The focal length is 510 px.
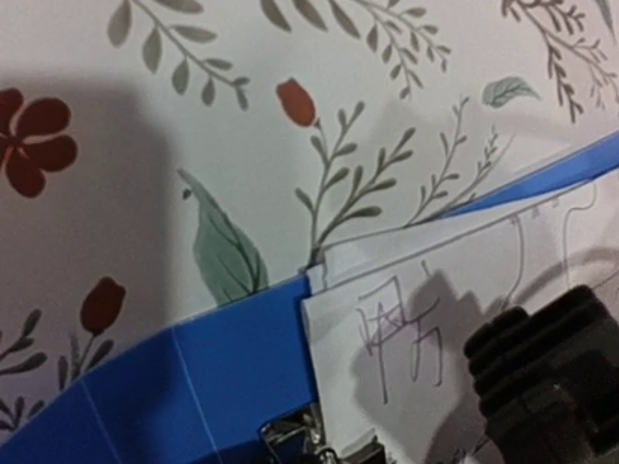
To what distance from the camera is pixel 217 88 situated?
8.3cm

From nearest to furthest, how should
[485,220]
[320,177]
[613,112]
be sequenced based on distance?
1. [320,177]
2. [485,220]
3. [613,112]

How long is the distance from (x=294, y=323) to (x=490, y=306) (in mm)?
55

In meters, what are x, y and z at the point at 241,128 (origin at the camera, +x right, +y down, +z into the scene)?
(-0.012, -0.018, 0.087)

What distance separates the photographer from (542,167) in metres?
0.132

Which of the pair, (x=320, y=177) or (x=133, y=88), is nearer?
(x=133, y=88)

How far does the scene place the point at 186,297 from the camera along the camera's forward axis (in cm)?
8.6

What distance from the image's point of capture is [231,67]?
0.274 feet

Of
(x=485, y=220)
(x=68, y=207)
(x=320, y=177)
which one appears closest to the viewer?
(x=68, y=207)

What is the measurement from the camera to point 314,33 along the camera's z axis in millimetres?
90

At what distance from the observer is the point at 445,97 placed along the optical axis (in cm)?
10.9

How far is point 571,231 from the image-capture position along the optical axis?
5.60 inches

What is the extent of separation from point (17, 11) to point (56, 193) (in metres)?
0.029

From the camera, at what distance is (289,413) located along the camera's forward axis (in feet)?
0.323

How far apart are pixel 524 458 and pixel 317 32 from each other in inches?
3.10

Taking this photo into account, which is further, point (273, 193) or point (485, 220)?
point (485, 220)

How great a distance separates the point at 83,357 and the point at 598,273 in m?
0.156

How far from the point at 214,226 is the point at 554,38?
111 mm

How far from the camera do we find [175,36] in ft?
0.255

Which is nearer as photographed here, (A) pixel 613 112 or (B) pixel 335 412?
(B) pixel 335 412

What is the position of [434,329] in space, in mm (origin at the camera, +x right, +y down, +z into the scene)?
(28, 22, 113)

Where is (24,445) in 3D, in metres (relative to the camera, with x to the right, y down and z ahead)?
(-0.048, 0.037, 0.074)

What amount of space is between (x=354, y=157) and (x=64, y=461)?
79 mm
